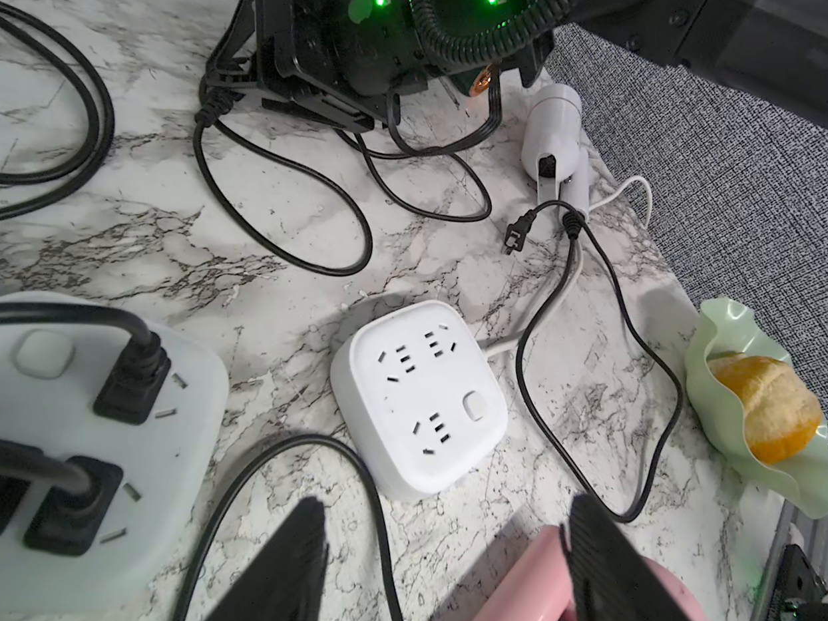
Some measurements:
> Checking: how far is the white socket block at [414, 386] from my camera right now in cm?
25.5 centimetres
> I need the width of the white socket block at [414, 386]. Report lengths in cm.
9.6 centimetres
